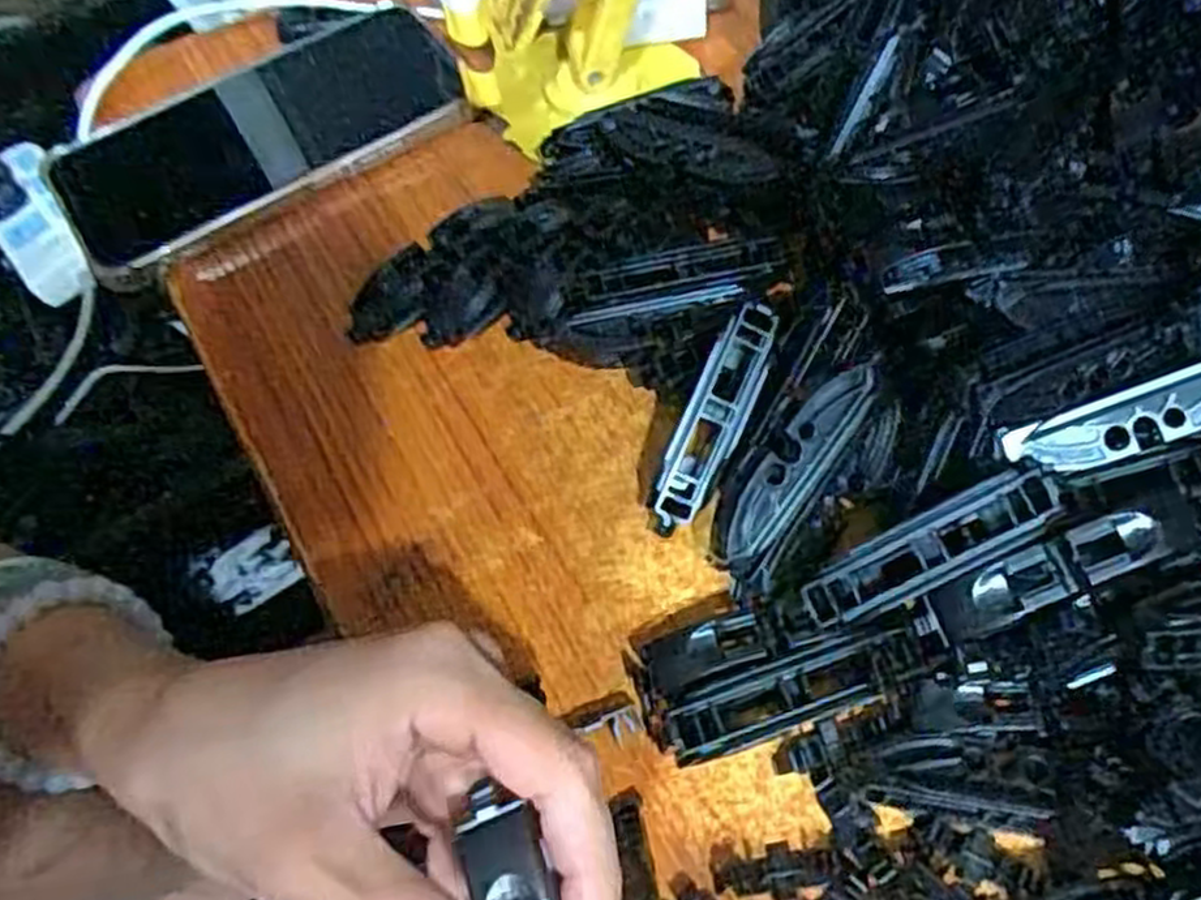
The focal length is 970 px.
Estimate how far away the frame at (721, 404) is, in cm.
31.5
